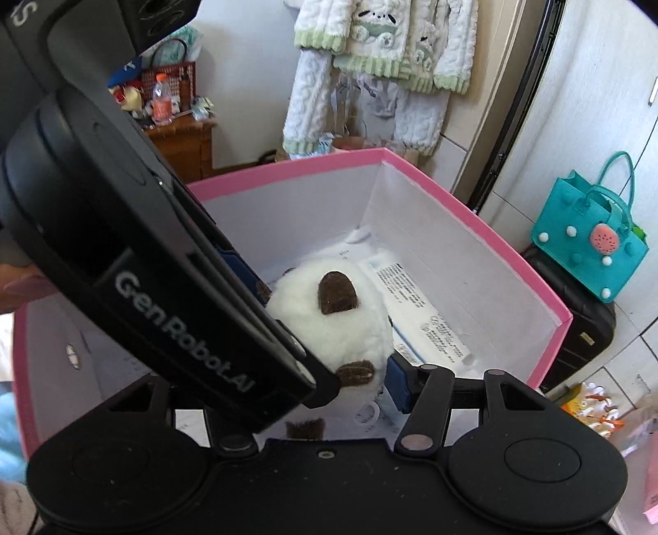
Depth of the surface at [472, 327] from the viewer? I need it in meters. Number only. 0.229
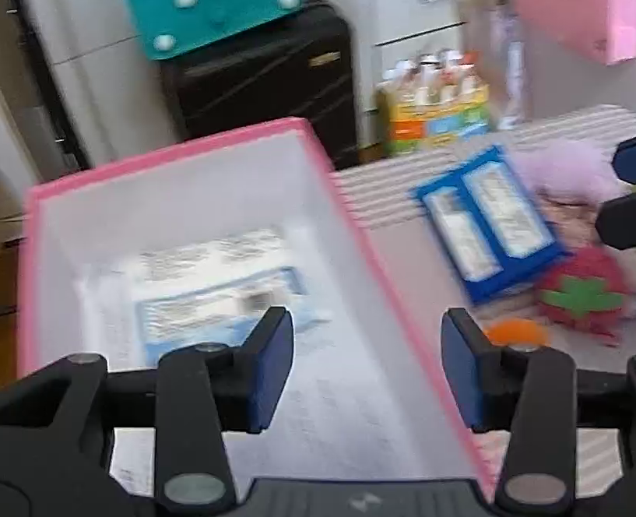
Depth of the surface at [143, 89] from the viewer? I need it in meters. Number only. 1.144
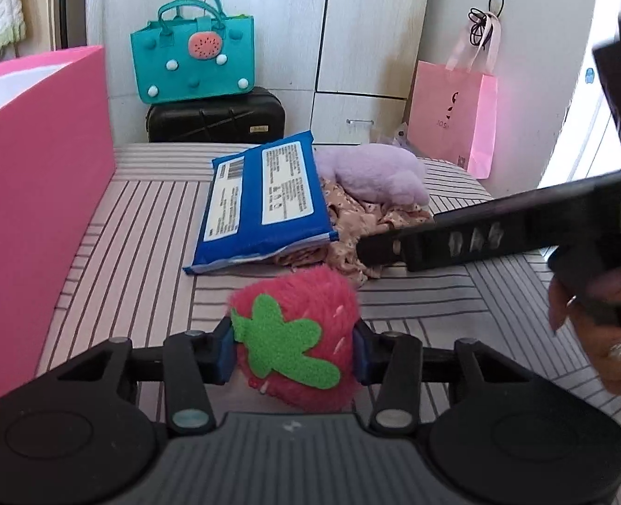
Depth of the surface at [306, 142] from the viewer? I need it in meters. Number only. 0.255
